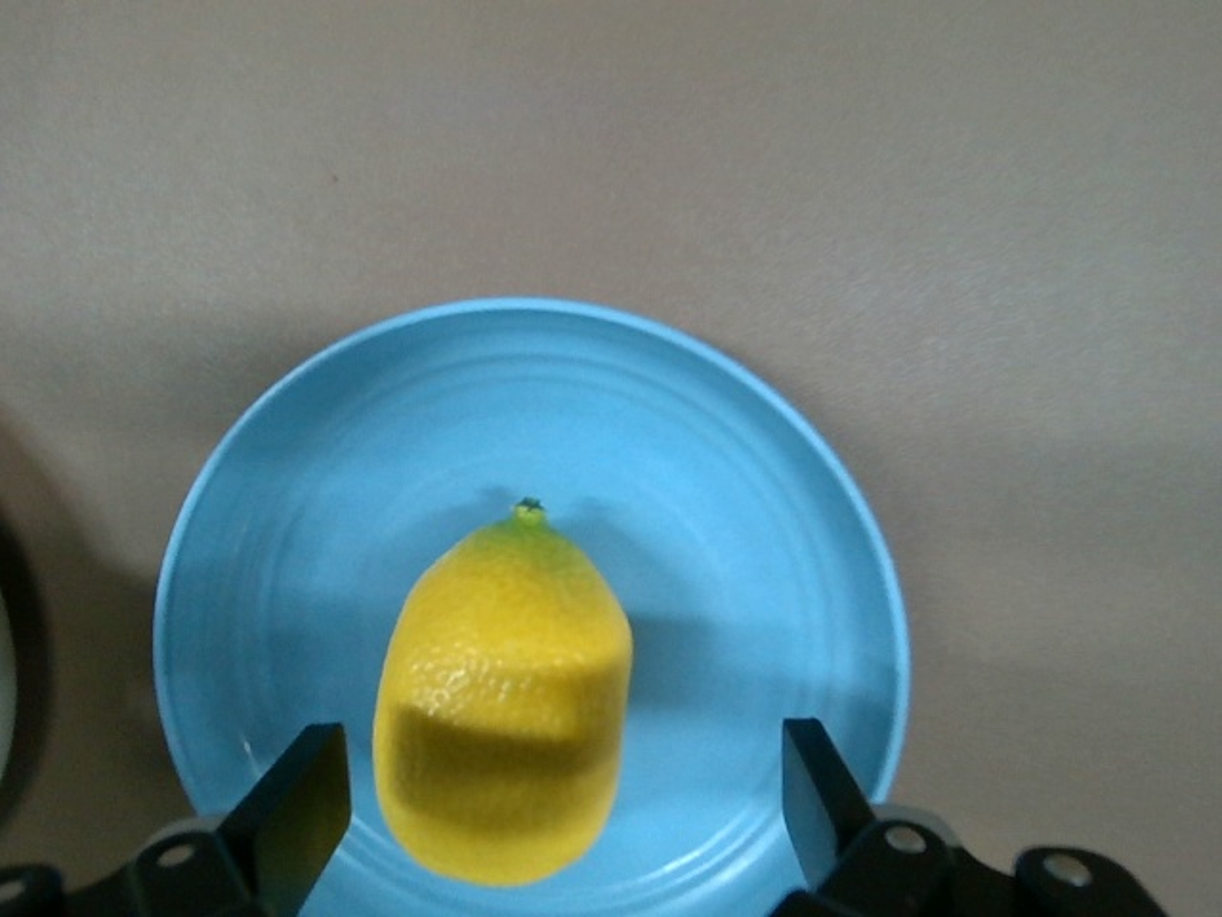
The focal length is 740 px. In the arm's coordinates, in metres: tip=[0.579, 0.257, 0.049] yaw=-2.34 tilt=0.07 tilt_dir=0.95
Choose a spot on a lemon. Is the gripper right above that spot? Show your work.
Lemon: pixel (505, 698)
Where the gripper would land: (567, 730)
Offset right in the image ≈ -0.011 m
Offset up in the image ≈ 0.011 m
Image right, in the arm's axes = (cos(yaw), sin(yaw)) = (cos(-2.34), sin(-2.34)) = (-0.696, -0.718)
Image up, in the arm's axes = (-sin(yaw), cos(yaw)) = (0.718, -0.696)
Move = offset right × image right + offset up × image up = -0.011 × (-0.696, -0.718) + 0.011 × (0.718, -0.696) = (0.016, 0.000) m
New position = tip + move = (0.579, 0.257) + (0.016, 0.000) = (0.595, 0.257) m
Length of the move = √(0.016² + 0.000²) = 0.016 m
Lined up (within 0.02 m)? 0.016 < 0.02, so yes
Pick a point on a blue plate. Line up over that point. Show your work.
Blue plate: pixel (764, 516)
Where the gripper would land: (567, 730)
Offset right in the image ≈ 0.049 m
Offset up in the image ≈ 0.040 m
Image right, in the arm's axes = (cos(yaw), sin(yaw)) = (cos(-2.34), sin(-2.34)) = (-0.696, -0.718)
Image up, in the arm's axes = (-sin(yaw), cos(yaw)) = (0.718, -0.696)
Move = offset right × image right + offset up × image up = 0.049 × (-0.696, -0.718) + 0.040 × (0.718, -0.696) = (-0.005, -0.063) m
New position = tip + move = (0.579, 0.257) + (-0.005, -0.063) = (0.574, 0.194) m
Length of the move = √((-0.005)² + (-0.063)²) = 0.063 m
Lined up before moving (within 0.02 m)? 0.063 ≥ 0.02, so no
